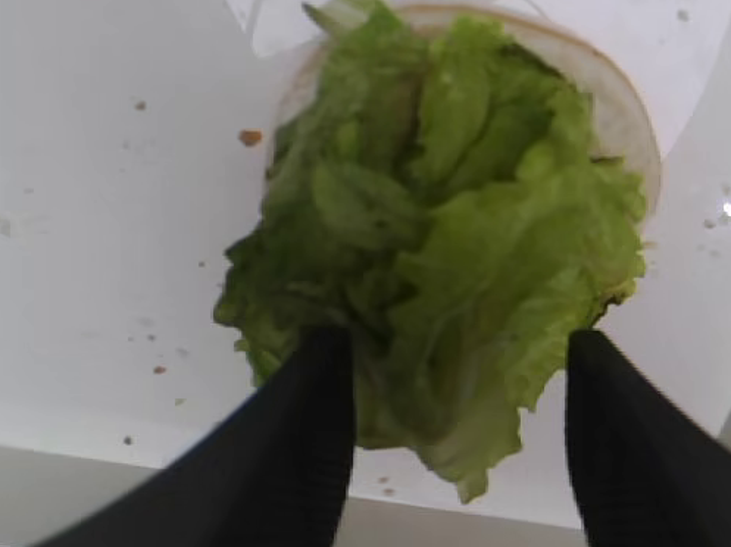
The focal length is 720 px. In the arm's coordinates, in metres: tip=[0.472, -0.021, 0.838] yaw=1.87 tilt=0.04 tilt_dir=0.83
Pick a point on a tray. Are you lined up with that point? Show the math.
Tray: pixel (106, 152)
Spot straight below the gripper: (454, 221)
Gap right in the picture ≈ -0.079 m
Gap up in the picture ≈ 0.019 m
Picture right, in the arm's axes = (cos(yaw), sin(yaw)) = (cos(1.87), sin(1.87)) = (-0.295, 0.956)
Picture up, in the arm's axes = (-sin(yaw), cos(yaw)) = (-0.956, -0.295)
Move = gap right · picture right + gap up · picture up = -0.079 · (-0.295, 0.956) + 0.019 · (-0.956, -0.295) = (0.005, -0.081) m
Goal = tip + move = (0.472, -0.021) + (0.005, -0.081) = (0.477, -0.102) m
Distance to move = √(0.005² + (-0.081)²) = 0.081 m
Lined up (within 0.02 m)? 0.081 ≥ 0.02, so no
